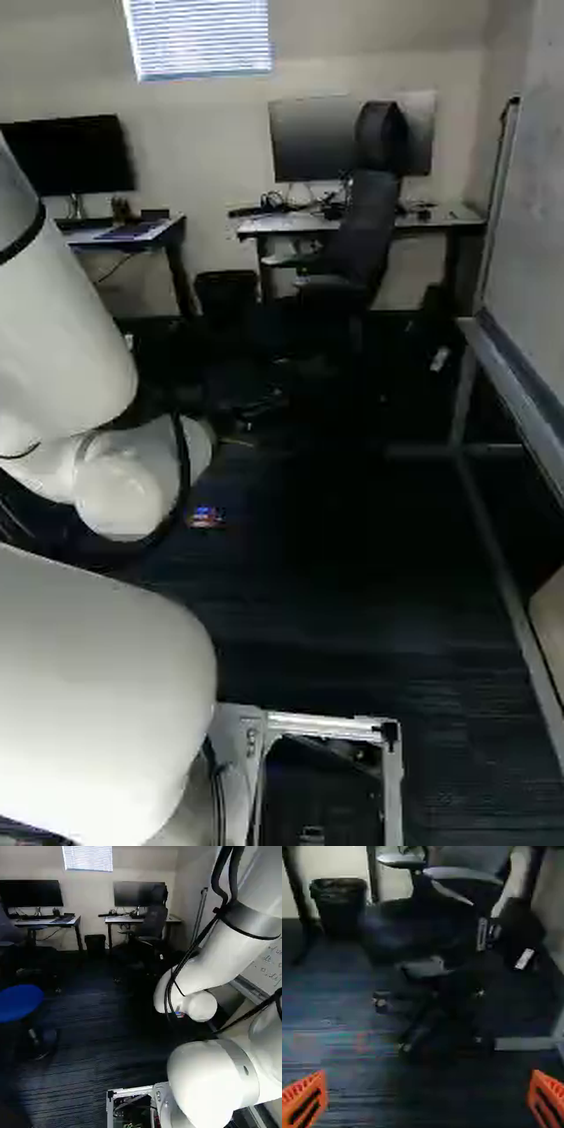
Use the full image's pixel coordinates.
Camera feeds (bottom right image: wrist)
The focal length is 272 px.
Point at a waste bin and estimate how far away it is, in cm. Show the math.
Location: (339, 907)
Edge pixels: (338, 878), (338, 938)
Span in pixels = 938 − 878 = 60 px
Actual span ≈ 41.6 cm
Distance = focal length × actual span ÷ span in pixels = 272 × 41.6 ÷ 60 = 188.6 cm
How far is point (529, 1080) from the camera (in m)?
1.17
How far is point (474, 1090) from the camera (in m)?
1.13
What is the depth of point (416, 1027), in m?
1.39
